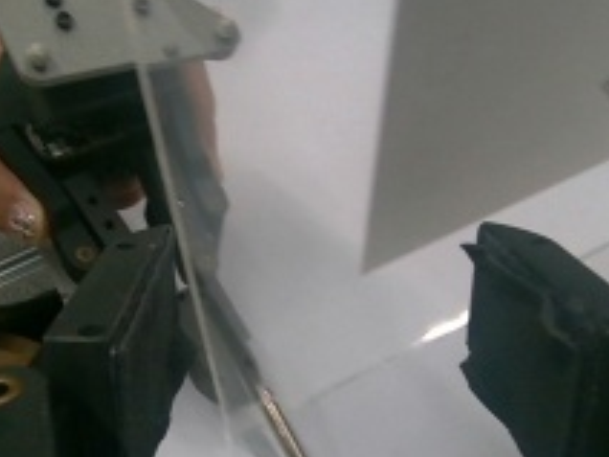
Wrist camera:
(1) what depth is point [93, 81] at
A: 18 cm
B: 8 cm
C: 4 cm
Solution: A
(2) Compare point [38, 211] with point [343, 360]: which one is closer to the camera?
A: point [343, 360]
B: point [38, 211]
Solution: B
(3) I want to know how far point [81, 24] is from the camera.
A: 17 cm
B: 9 cm
Solution: A
(4) For this image, determine the depth of point [122, 4].
A: 17 cm
B: 12 cm
Solution: A
(5) Let me check the distance from point [81, 228] to point [81, 24]. Report lengths in cm. Roughly is fine.
Solution: 7 cm.
